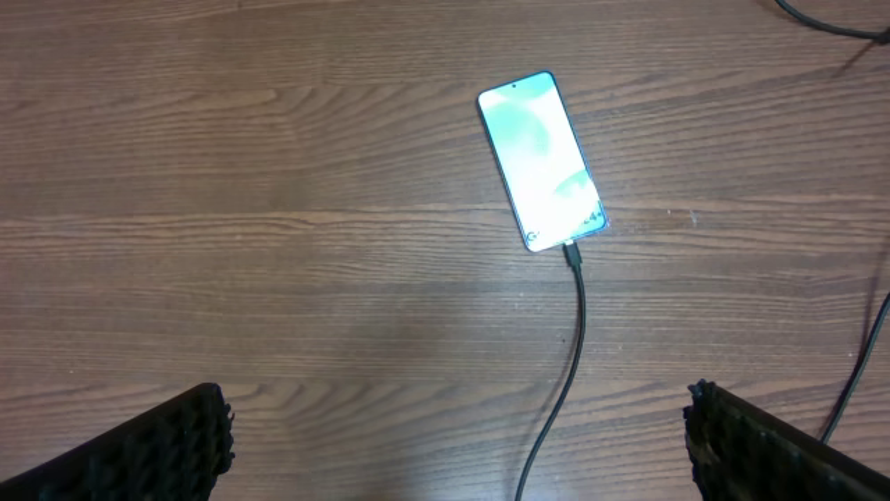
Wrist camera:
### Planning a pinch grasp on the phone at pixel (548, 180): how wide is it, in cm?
Approximately 7.4 cm.

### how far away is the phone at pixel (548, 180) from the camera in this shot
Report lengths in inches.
I'd estimate 16.1 in.

